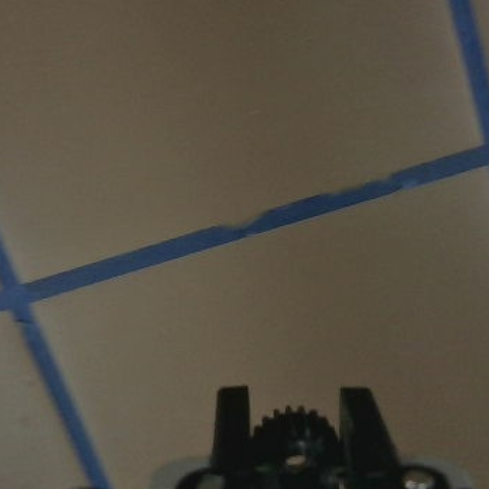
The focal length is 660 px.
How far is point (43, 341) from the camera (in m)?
0.323
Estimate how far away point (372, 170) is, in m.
0.310
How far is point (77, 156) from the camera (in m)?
0.301
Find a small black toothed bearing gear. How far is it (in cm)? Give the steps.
Position in the image: (297, 455)
Opposite edges: (255, 460), (341, 460)
Span in pixels = 341 − 255 = 86 px
True span ≈ 1.7 cm
Distance = focal length × true span / span in pixels = 660 × 1.7 / 86 = 13.0 cm
